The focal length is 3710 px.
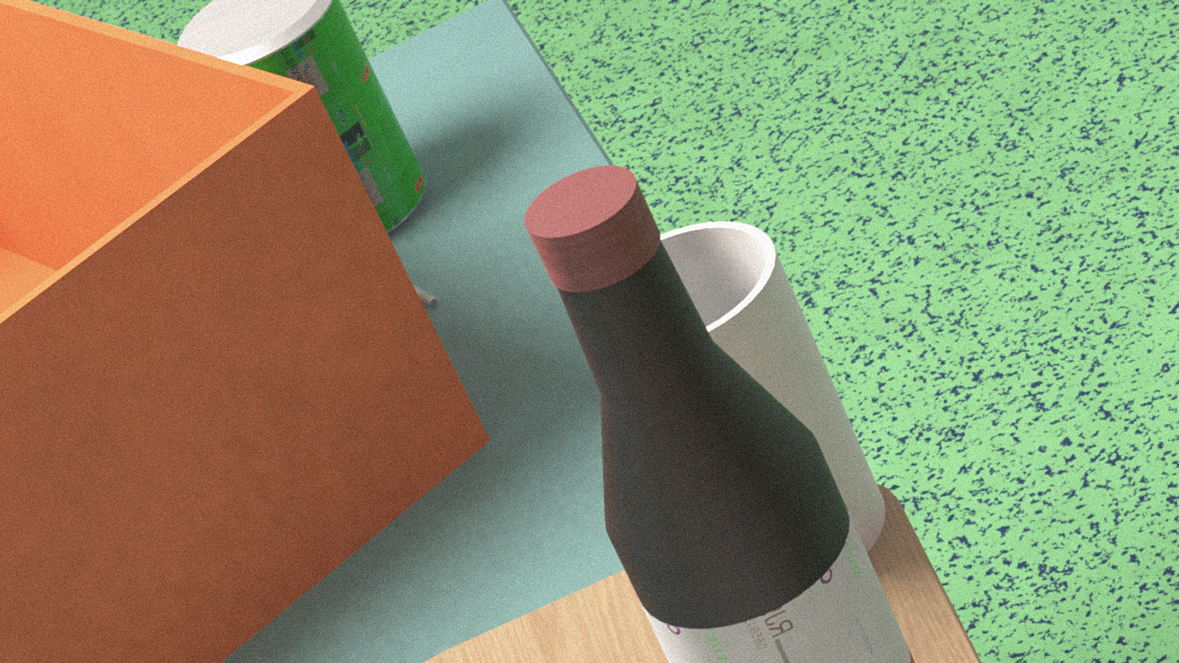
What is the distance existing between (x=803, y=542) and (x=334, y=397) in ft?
1.56

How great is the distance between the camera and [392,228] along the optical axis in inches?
63.48

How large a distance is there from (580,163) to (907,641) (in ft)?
1.73

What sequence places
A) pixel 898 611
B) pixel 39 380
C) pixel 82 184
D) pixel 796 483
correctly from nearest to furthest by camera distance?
pixel 796 483 → pixel 898 611 → pixel 39 380 → pixel 82 184

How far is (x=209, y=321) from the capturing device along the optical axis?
1.36 metres

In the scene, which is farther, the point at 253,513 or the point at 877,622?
the point at 253,513

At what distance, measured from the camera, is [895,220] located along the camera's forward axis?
2.68 meters

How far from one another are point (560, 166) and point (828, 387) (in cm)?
48.5

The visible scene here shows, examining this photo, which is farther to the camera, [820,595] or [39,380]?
[39,380]

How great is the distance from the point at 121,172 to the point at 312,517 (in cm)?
22.5

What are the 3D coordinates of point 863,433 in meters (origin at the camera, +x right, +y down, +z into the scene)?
(0.183, 0.068, 2.477)

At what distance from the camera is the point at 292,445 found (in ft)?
4.57

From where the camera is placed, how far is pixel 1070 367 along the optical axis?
8.030 ft

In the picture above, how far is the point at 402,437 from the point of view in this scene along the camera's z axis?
1.43 m

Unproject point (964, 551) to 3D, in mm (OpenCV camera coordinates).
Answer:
(236, 138, 2329)

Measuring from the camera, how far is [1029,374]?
96.80 inches

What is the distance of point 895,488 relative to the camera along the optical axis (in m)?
2.41

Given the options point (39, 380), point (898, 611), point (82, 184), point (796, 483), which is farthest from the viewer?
point (82, 184)

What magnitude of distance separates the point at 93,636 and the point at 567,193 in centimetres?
49.0

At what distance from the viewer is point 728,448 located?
0.94m

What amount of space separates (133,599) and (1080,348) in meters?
1.20

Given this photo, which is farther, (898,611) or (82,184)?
(82,184)

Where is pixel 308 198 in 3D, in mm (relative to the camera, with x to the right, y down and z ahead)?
(-104, -49, 1375)
